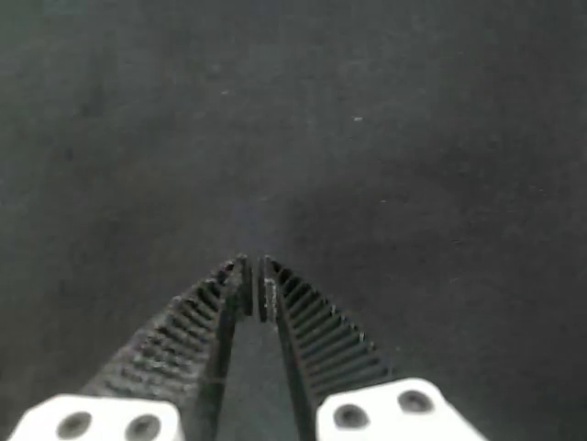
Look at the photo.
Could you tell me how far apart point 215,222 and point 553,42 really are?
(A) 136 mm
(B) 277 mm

A

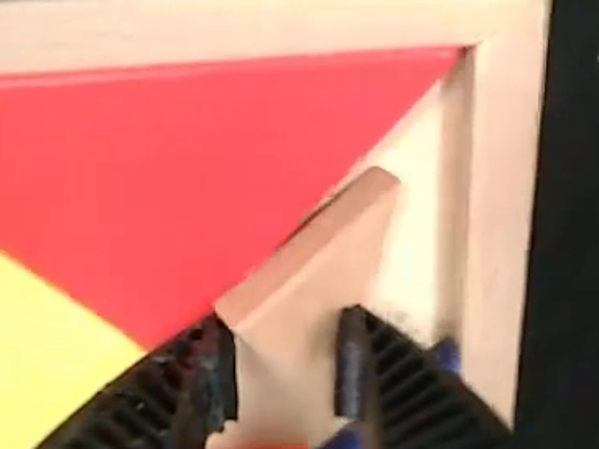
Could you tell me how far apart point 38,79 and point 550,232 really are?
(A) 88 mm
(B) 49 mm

A

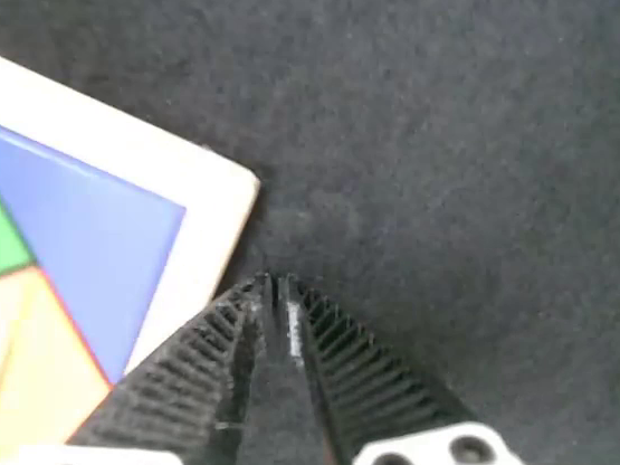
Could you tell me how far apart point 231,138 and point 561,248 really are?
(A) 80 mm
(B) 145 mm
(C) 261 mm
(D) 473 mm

A

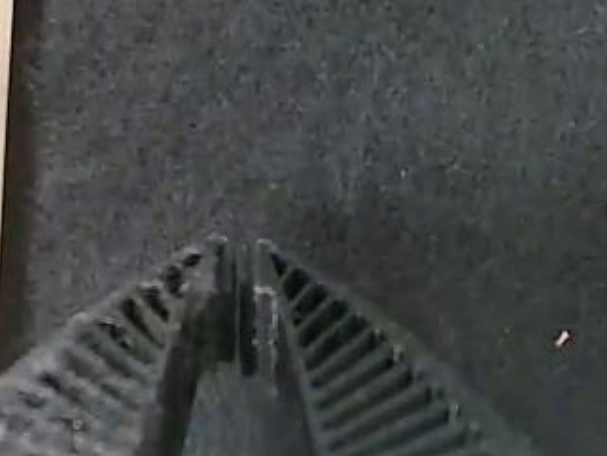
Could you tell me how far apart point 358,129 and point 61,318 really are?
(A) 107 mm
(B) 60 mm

B

